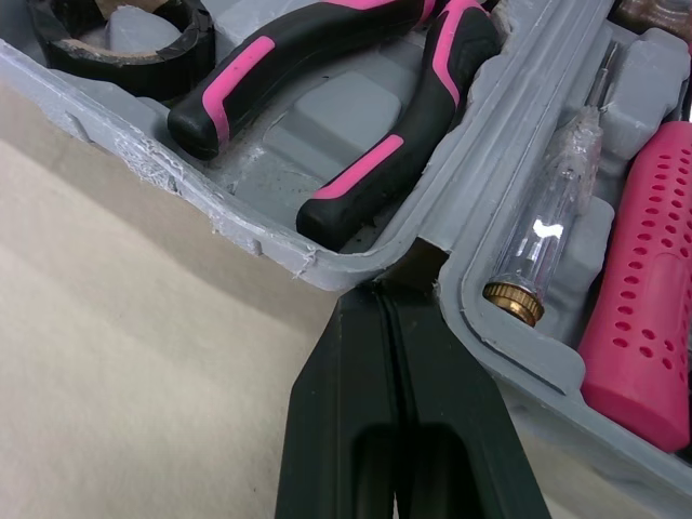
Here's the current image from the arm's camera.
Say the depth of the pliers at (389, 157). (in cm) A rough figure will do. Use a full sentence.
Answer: Relative to the camera, the pliers at (389, 157) sits at a depth of 10 centimeters.
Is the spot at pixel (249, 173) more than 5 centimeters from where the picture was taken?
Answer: Yes
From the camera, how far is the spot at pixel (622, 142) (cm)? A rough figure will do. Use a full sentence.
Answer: The spot at pixel (622, 142) lies at roughly 13 centimeters from the camera.
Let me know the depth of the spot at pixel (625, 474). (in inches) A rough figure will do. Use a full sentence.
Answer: Along the camera's viewing axis, the spot at pixel (625, 474) is 3 inches out.
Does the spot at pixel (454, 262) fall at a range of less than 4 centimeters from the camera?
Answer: No
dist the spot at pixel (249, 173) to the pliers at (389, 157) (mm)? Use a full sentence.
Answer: The real-world distance between the spot at pixel (249, 173) and the pliers at (389, 157) is approximately 36 millimeters.
